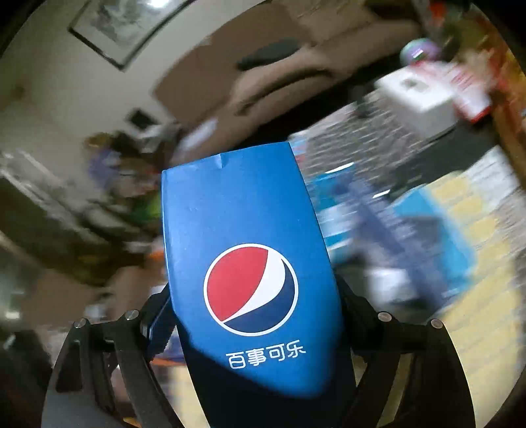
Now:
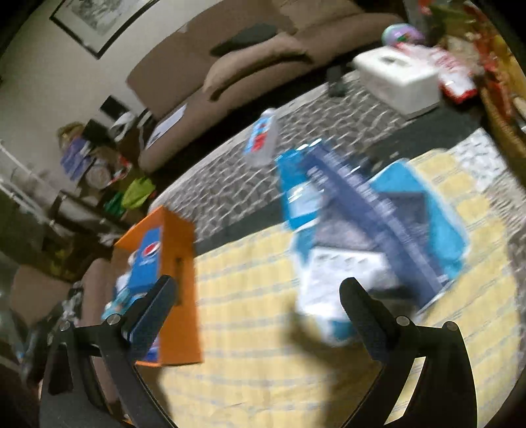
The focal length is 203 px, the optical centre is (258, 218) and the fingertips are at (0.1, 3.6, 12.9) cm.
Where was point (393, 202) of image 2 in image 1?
[413, 226]
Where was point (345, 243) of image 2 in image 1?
[372, 260]
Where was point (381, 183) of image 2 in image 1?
[402, 207]
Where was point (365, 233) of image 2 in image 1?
[388, 252]
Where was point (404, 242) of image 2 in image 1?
[419, 260]
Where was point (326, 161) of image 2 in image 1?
[354, 188]
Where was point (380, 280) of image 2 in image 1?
[401, 293]
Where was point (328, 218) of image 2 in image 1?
[358, 238]
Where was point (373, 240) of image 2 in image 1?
[395, 258]
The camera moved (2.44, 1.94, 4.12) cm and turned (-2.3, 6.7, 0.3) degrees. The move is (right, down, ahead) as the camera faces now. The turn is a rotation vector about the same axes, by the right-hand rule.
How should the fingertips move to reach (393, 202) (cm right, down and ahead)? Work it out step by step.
Match in image 1: (413, 226)
Lens distortion: too large to triangulate
Estimated depth: about 21.9 cm
Right of the camera: about 17.5 cm
Down from the camera: about -2.0 cm
From the fingertips = (right, down, depth) - fingertips = (17.5, -2.0, 21.9) - (0.1, 3.6, 12.9) = (17.4, -5.6, 9.0) cm
Would closing now pinch that exact spot? no
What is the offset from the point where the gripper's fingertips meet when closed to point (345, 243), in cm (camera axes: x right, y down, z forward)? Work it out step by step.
Match in image 1: (372, 260)
Lens distortion: too large to triangulate
Estimated depth: about 24.7 cm
Right of the camera: about 11.5 cm
Down from the camera: about 3.2 cm
From the fingertips = (right, down, depth) - fingertips = (11.5, 3.2, 24.7) - (0.1, 3.6, 12.9) = (11.4, -0.4, 11.8) cm
Would closing now pinch that exact spot? no
